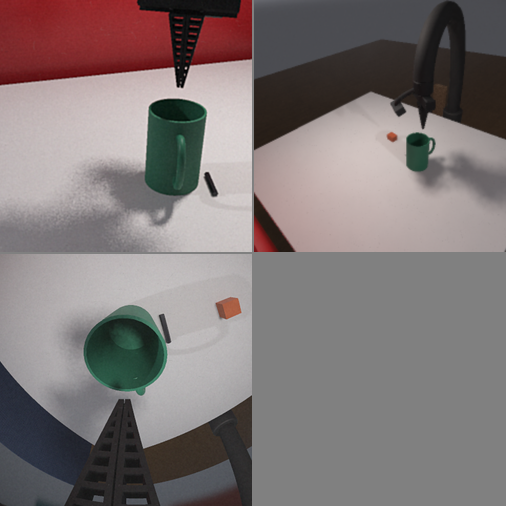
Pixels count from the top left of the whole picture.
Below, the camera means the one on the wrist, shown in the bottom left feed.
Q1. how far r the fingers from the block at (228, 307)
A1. 212 mm.

